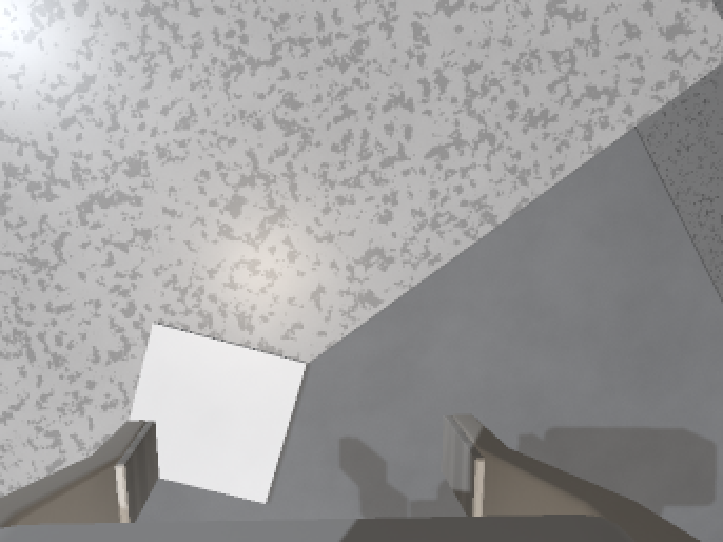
Q1. What's the distance to point (167, 201) from the camera position?
1. 45.9 cm 2. 82.8 cm 3. 14.1 cm 4. 25.4 cm
A1. 4

Q2. From where this photo was taken, how far away is point (342, 515)?
1. 28.4 cm 2. 121.7 cm 3. 13.7 cm 4. 58.8 cm
A2. 1

Q3. how far between the tile at pixel (216, 410) and point (226, 39)
1. 13.2 cm 2. 9.3 cm 3. 18.7 cm
A3. 3

Q4. In this image, is the tile at pixel (216, 410) over 40 cm away from the camera?
1. Yes 2. No
A4. 2

